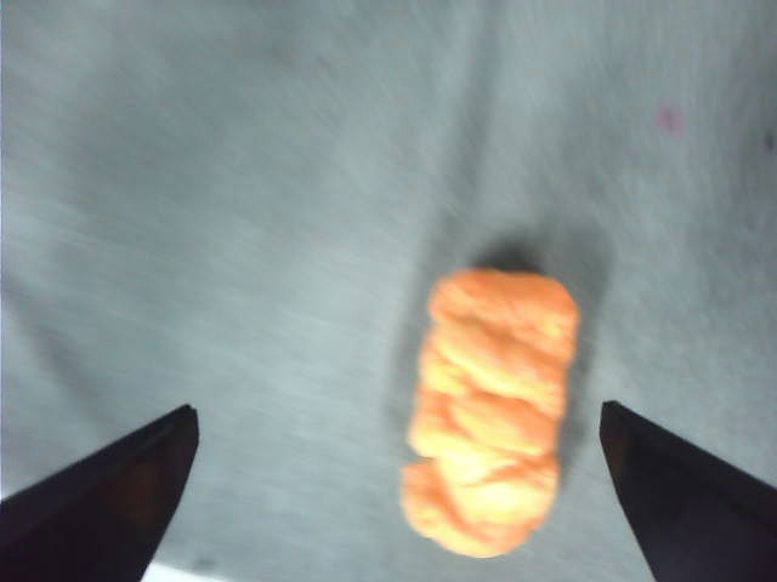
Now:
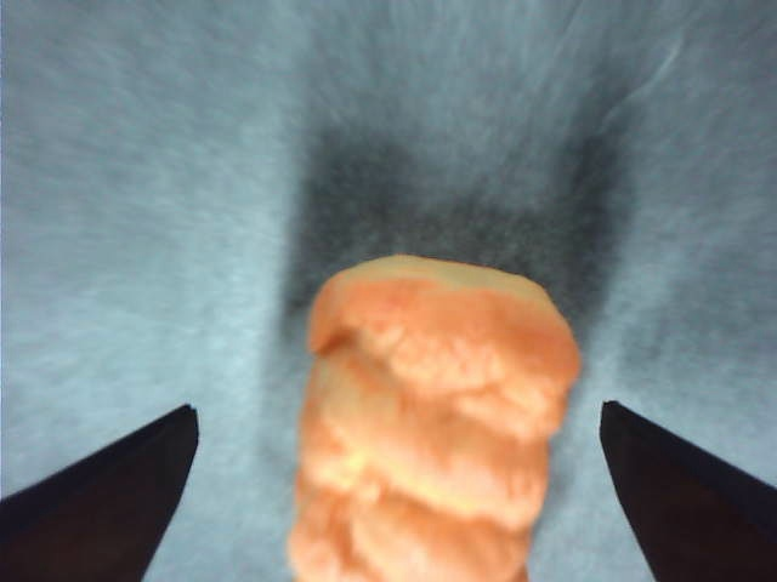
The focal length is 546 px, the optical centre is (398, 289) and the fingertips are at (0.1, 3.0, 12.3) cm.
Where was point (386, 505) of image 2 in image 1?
[472, 393]
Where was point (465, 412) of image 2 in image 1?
[517, 337]
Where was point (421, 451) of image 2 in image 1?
[493, 357]
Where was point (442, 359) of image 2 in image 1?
[504, 309]
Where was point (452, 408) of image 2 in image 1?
[510, 335]
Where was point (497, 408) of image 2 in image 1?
[534, 336]
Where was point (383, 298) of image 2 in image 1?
[473, 280]
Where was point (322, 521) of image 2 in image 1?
[433, 406]
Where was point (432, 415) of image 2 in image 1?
[499, 338]
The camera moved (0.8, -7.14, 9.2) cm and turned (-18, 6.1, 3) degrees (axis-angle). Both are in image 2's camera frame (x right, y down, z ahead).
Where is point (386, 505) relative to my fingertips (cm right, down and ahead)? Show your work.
Match in image 1: (472, 393)
Lens distortion: small
Corrected for the turn = (472, 393) rotated by (18, -6.1, -3) degrees = (413, 217)
Shift in y = 217 - 505 = -288 px
Pixels from centre = 217 - 289 = -72 px
Depth = (focal length * move down - pixels from centre * move ahead) / shift = (546 * (-7.14) - (-72) * 9.2) / (-288) = (-3898.44 - (-662.4)) / (-288) = -3236.04 / (-288) = 11.2 cm
Right of the camera = (x - centre x) * depth / focal length = (386 - 398) * 11.2 / 546 = -0.2 cm
Down from the camera = (y - centre y) * depth / focal length = (505 - 289) * 11.2 / 546 = 4.4 cm
Offset = (right, down, depth) - fingertips = (-0.2, 4.4, 11.2) - (0.1, 3.0, 12.3) = (-0.3, 1.4, -1.1) cm
Between the fingers? yes
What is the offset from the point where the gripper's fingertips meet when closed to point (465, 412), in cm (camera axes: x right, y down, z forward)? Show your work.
Match in image 1: (517, 337)
Lens distortion: small
Corrected for the turn = (517, 337) rotated by (18, -6.1, -3) degrees = (457, 159)
Shift in y = 159 - 412 = -253 px
Pixels from centre = 159 - 289 = -130 px
Depth = (focal length * move down - pixels from centre * move ahead) / shift = (546 * (-7.14) - (-130) * 9.2) / (-253) = (-3898.44 - (-1196)) / (-253) = -2702.44 / (-253) = 10.7 cm
Right of the camera = (x - centre x) * depth / focal length = (465 - 398) * 10.7 / 546 = 1.3 cm
Down from the camera = (y - centre y) * depth / focal length = (412 - 289) * 10.7 / 546 = 2.4 cm
Offset = (right, down, depth) - fingertips = (1.3, 2.4, 10.7) - (0.1, 3.0, 12.3) = (1.2, -0.6, -1.6) cm
Between the fingers? maybe
